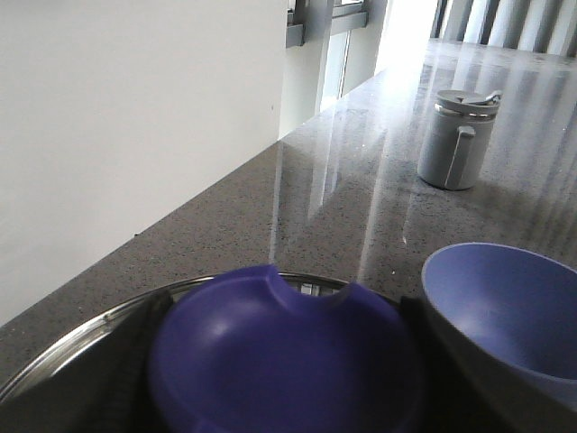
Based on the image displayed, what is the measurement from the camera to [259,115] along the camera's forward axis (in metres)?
0.642

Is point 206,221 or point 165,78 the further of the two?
point 206,221

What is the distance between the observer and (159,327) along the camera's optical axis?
0.091 meters

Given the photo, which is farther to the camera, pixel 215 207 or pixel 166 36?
pixel 215 207

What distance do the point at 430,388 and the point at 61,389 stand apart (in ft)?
0.208

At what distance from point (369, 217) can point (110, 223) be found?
0.291 m

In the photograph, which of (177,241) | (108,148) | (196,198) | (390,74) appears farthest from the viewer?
(390,74)

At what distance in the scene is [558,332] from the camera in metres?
0.339

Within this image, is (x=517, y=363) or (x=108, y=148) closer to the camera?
(x=517, y=363)

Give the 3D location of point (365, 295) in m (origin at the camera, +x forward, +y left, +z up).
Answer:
(0.100, -0.017, -0.022)

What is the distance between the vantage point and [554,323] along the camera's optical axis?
0.345 meters

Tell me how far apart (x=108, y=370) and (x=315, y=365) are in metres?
0.039

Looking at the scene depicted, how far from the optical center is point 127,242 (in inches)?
17.55

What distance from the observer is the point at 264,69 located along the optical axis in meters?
0.616

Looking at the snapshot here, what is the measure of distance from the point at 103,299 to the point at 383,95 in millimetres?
841

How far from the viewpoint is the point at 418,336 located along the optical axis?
9.2cm

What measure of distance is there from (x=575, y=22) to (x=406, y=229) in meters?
1.917

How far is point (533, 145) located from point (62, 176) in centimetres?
78.9

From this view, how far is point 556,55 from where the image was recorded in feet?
6.171

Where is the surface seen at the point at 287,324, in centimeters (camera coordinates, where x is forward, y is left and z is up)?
(9.7, 0.0, -2.7)

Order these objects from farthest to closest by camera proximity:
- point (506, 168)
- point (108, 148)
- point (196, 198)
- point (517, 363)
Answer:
1. point (506, 168)
2. point (196, 198)
3. point (108, 148)
4. point (517, 363)

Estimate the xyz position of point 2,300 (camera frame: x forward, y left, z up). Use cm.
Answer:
(33.0, 21.1, -7.5)

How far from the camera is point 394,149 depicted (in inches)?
29.38
